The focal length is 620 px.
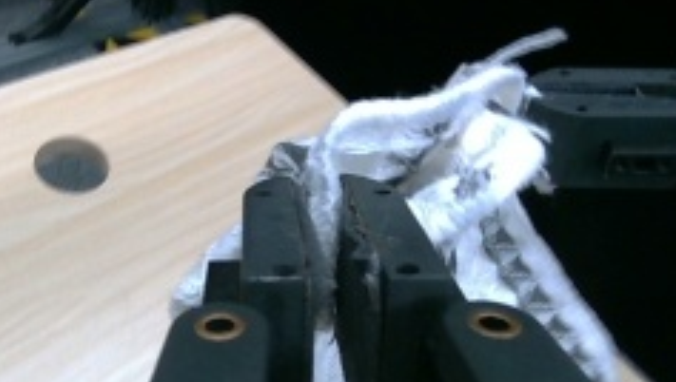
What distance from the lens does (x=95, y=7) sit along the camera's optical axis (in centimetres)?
146.9

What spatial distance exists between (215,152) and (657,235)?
89.7cm

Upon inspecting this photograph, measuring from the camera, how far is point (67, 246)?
36.5 cm

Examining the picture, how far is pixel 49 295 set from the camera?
34.2cm

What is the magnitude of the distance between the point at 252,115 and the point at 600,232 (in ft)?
2.770

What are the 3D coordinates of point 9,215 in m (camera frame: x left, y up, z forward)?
(0.202, -0.015, 0.361)

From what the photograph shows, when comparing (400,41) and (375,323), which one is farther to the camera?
(400,41)

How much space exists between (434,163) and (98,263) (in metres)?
0.294

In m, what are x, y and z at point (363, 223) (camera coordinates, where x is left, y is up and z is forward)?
(-0.003, -0.005, 0.091)

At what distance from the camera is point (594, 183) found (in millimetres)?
170

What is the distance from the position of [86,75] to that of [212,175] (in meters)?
0.128

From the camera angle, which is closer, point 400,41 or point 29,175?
point 29,175

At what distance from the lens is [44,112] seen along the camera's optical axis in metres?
0.420

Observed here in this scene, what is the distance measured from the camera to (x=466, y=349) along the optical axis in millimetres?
65

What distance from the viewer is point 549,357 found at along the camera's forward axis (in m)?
0.064

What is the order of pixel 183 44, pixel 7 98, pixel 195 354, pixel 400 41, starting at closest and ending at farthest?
pixel 195 354, pixel 7 98, pixel 183 44, pixel 400 41

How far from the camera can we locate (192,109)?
1.581ft

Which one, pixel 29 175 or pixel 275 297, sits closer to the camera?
pixel 275 297

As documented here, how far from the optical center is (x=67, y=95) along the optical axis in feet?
1.439

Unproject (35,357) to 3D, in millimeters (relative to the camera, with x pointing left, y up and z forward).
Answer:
(163, -90, 318)

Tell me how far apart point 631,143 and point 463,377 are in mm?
121

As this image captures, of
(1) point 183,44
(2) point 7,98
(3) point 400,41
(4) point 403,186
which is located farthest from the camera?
(3) point 400,41
